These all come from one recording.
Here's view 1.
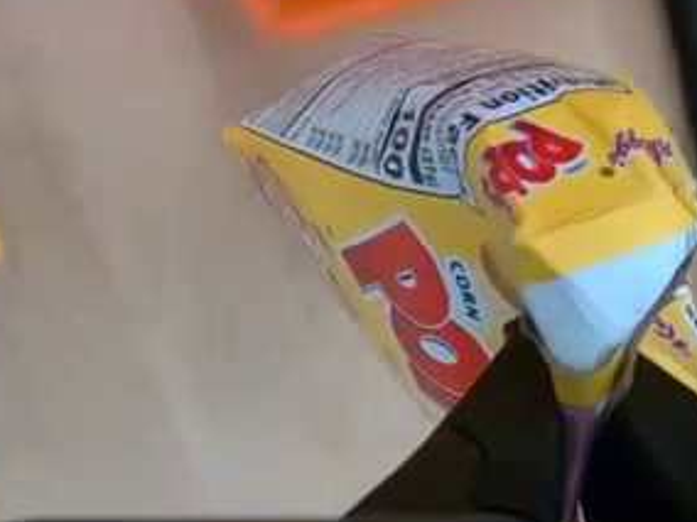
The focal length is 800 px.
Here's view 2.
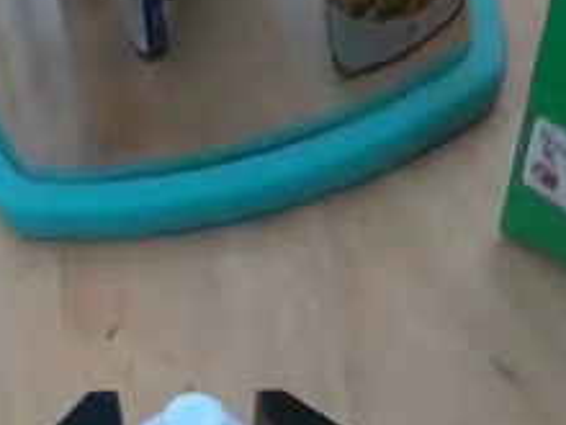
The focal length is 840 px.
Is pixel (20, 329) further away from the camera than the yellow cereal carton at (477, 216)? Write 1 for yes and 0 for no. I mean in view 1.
1
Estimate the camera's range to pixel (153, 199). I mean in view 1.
23.7 cm.
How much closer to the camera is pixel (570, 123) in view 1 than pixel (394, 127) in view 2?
7.1 cm.
